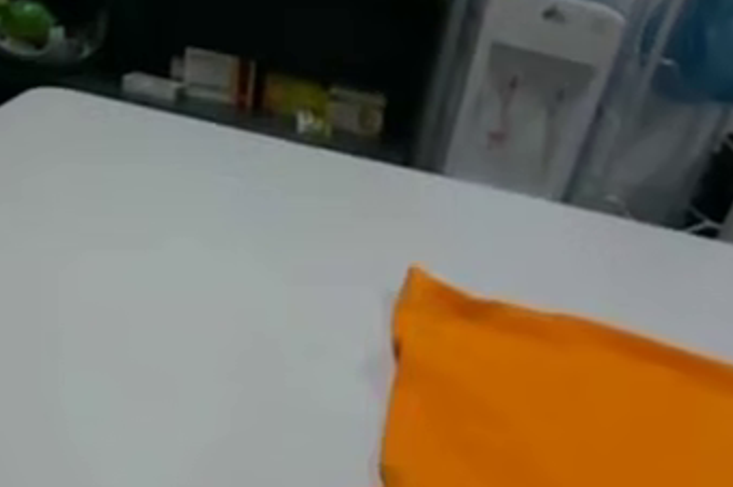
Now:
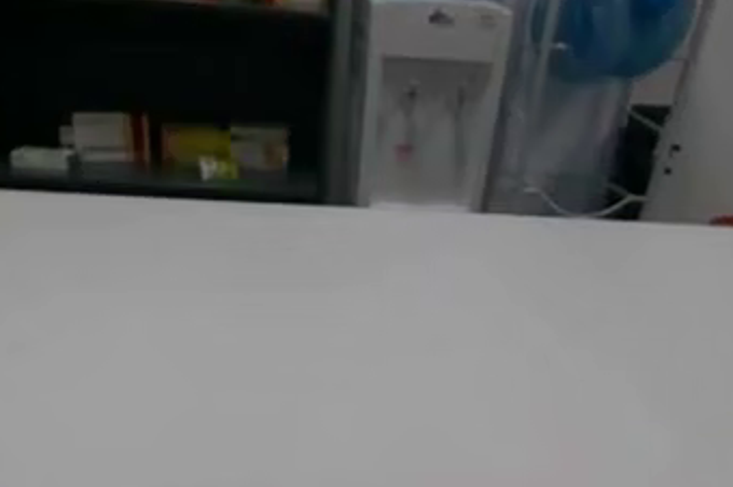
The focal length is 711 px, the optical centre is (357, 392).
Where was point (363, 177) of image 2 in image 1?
[451, 157]
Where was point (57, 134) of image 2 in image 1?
[168, 66]
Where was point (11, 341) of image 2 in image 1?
[145, 234]
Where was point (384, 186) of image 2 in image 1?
[470, 169]
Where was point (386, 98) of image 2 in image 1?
[488, 83]
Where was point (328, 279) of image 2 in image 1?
[414, 234]
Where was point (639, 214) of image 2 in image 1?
[713, 241]
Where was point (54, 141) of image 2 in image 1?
[165, 72]
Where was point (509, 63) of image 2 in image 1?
[613, 71]
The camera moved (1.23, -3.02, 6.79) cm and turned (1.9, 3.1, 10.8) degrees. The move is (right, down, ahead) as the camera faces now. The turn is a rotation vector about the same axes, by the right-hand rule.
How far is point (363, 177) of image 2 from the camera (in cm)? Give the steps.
Same point in image 1: (451, 157)
Lens distortion: small
With the camera's turn undone = (451, 157) rotated by (-1.9, -3.1, -10.8) degrees = (369, 174)
Shift in x = 369 - 363 = 6 px, too small to triangulate
Estimated depth ≈ 158.8 cm
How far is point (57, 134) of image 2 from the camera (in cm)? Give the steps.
Same point in image 1: (168, 66)
Lens distortion: small
With the camera's turn undone = (168, 66) rotated by (-1.9, -3.1, -10.8) degrees = (73, 133)
Shift in x = 73 - 57 = 16 px
Pixels from centre = 73 - 357 = -284 px
Depth = (focal length × move right - pixels from centre × move ahead) / shift = (711 × 1.23 - (-284) × 6.79) / 16 = (874.53 - (-1928.36)) / 16 = 2802.89 / 16 = 175.2 cm
